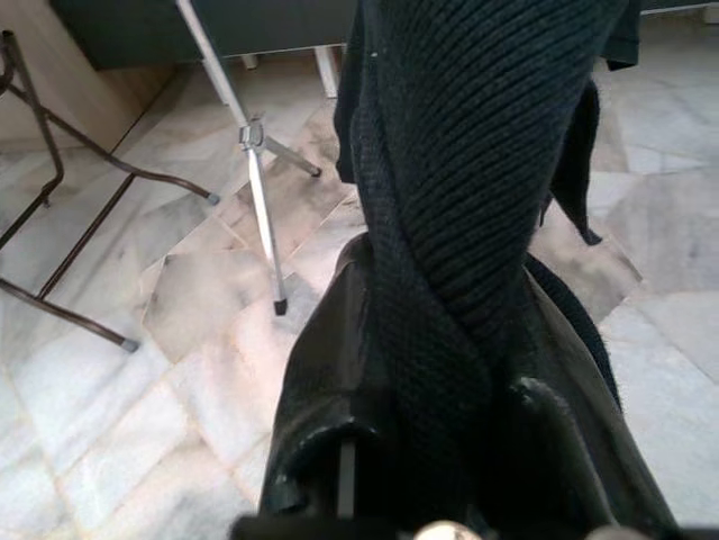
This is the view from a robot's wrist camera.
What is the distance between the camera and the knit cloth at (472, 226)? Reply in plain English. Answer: In this image, the depth of the knit cloth at (472, 226) is roughly 5.6 centimetres.
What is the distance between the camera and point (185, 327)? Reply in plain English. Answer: In this image, the depth of point (185, 327) is roughly 99.2 centimetres.
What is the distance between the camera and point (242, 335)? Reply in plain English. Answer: In this image, the depth of point (242, 335) is roughly 95.0 centimetres.
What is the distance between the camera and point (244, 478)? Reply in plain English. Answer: In this image, the depth of point (244, 478) is roughly 76.7 centimetres.
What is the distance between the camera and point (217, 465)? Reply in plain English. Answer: In this image, the depth of point (217, 465) is roughly 79.0 centimetres.
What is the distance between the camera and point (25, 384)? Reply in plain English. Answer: In this image, the depth of point (25, 384) is roughly 98.3 centimetres.
